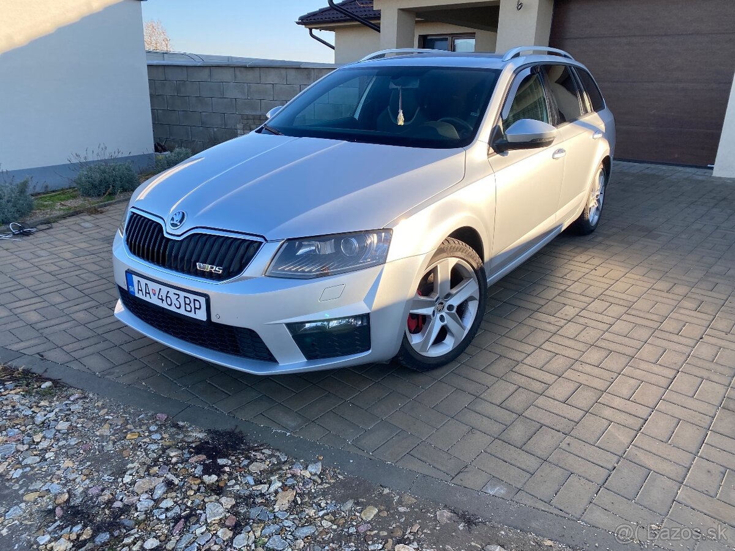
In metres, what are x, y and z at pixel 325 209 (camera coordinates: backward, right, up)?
(-2.84, -0.21, 0.33)

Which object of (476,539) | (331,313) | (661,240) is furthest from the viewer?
(661,240)

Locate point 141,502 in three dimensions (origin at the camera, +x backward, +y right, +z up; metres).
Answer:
(-2.44, -0.96, -0.97)

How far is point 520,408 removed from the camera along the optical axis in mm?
3121

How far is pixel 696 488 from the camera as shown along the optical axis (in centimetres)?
253

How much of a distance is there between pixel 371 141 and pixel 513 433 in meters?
1.98

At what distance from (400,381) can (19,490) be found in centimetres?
196

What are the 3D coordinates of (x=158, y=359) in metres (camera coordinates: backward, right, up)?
(-3.63, -1.33, -0.53)

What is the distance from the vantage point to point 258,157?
3.54 metres

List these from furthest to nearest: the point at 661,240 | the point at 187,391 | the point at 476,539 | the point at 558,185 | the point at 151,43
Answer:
the point at 151,43
the point at 661,240
the point at 558,185
the point at 187,391
the point at 476,539

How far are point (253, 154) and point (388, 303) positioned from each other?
4.67ft

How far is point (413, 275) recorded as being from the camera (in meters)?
2.95

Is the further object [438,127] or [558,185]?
[558,185]

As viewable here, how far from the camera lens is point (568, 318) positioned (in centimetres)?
424

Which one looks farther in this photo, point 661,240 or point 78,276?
point 661,240

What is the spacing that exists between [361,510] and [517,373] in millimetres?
1480

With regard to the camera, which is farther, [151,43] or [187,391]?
[151,43]

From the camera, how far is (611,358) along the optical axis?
3652 millimetres

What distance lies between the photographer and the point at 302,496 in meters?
2.48

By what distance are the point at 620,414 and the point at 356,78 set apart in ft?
10.0

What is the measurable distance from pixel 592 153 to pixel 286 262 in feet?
12.6

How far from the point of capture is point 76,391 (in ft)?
10.7

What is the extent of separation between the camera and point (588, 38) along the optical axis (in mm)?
10023
